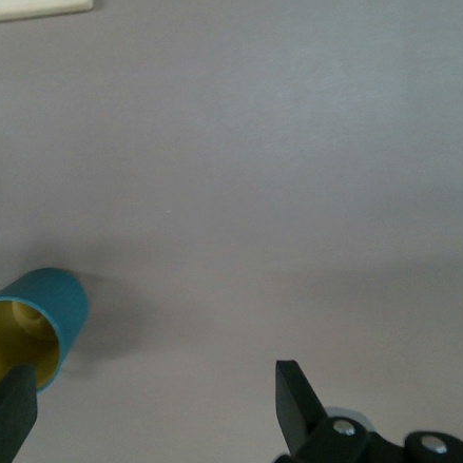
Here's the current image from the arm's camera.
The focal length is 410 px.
From the tips of the fingers, how far is it to the cup?
A. 262 mm
B. 134 mm
A
